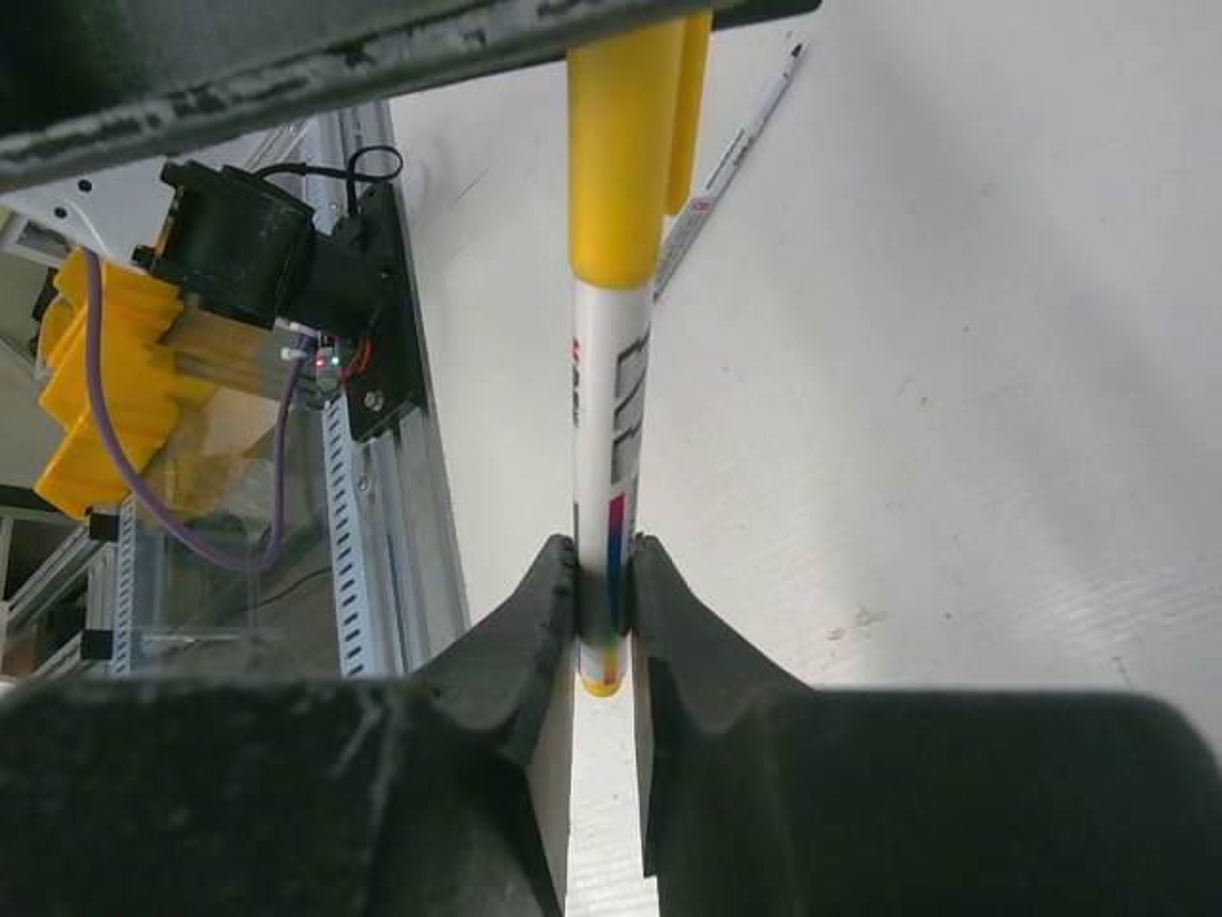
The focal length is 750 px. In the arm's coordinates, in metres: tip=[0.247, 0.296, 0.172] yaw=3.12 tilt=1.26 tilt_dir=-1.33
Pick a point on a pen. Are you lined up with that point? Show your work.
Pen: at (680, 237)
Spot straight below the gripper: (878, 609)
Error right in the picture ≈ -0.075 m
Error up in the picture ≈ 0.177 m
Picture right, in the arm's axes = (cos(yaw), sin(yaw)) = (cos(3.12), sin(3.12)) = (-1.000, 0.022)
Picture up, in the arm's axes = (-sin(yaw), cos(yaw)) = (-0.022, -1.000)
Move = error right * picture right + error up * picture up = -0.075 * (-1.000, 0.022) + 0.177 * (-0.022, -1.000) = (0.071, -0.179) m
New position = tip + move = (0.247, 0.296) + (0.071, -0.179) = (0.318, 0.117) m
Distance to move = sqrt(0.071^2 + (-0.179)^2) = 0.193 m
Lined up (within 0.02 m)? 0.193 >= 0.02, so no
